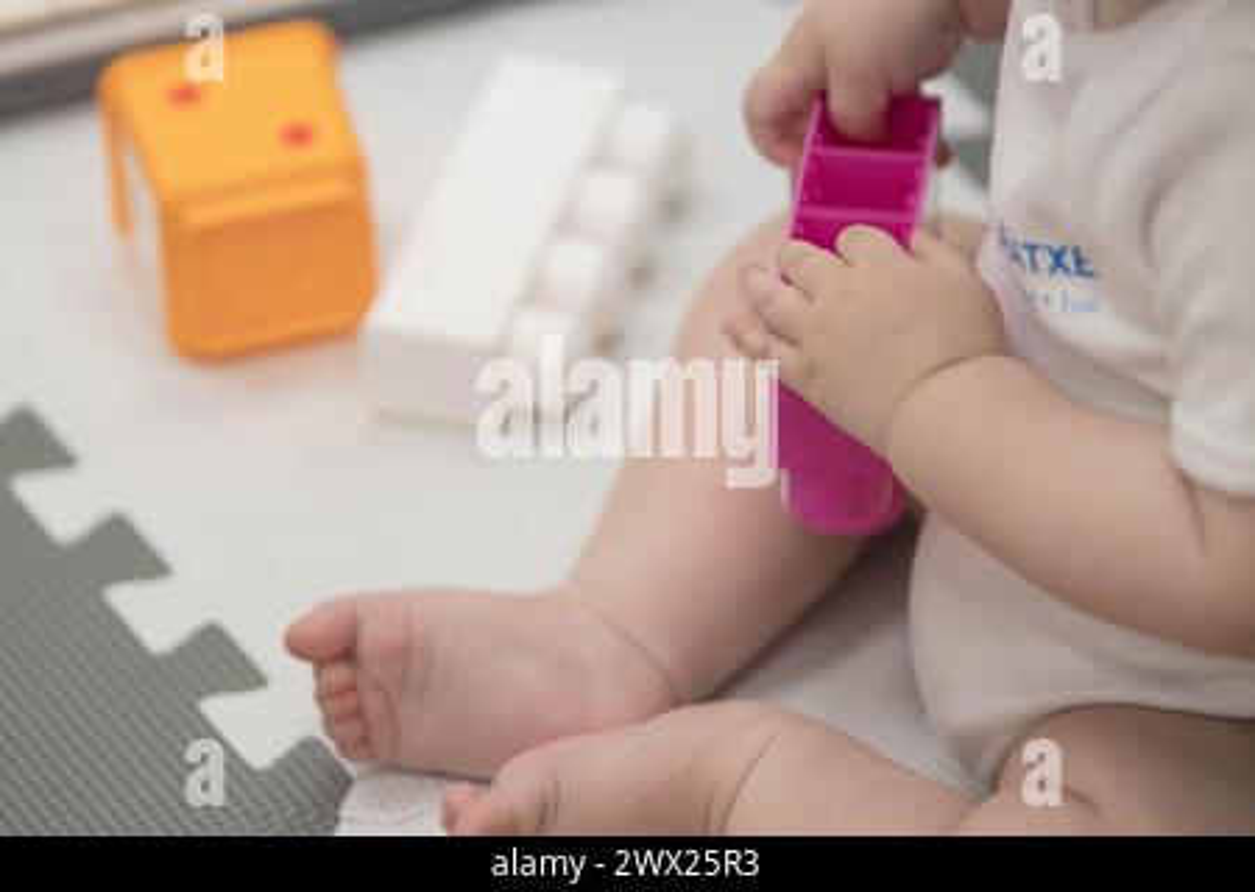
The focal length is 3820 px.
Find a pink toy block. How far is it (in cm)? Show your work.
Position in the image: (821, 218)
Opposite edges: (826, 531), (893, 101)
Size in the image = sqrt((893 - 826)^2 + (531 - 101)^2) = 435 px
Actual size ≈ 12.0 cm
Distance = focal length * actual size / size in the image = 3820 * 12.0 / 435 = 105.4 cm
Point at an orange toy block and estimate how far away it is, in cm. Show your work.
Position in the image: (244, 190)
Opposite edges: (188, 45), (285, 341)
Size in the image = sqrt((285 - 188)^2 + (341 - 45)^2) = 311 px
Actual size ≈ 9.9 cm
Distance = focal length * actual size / size in the image = 3820 * 9.9 / 311 = 121.6 cm
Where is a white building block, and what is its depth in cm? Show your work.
Position in the image: (522, 235)
Opposite edges: (394, 411), (626, 90)
Size in the image = sqrt((626 - 394)^2 + (411 - 90)^2) = 396 px
Actual size ≈ 12.7 cm
Distance = focal length * actual size / size in the image = 3820 * 12.7 / 396 = 122.5 cm
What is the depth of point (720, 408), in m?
1.105
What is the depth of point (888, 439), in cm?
97.0
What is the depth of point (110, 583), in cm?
114.1
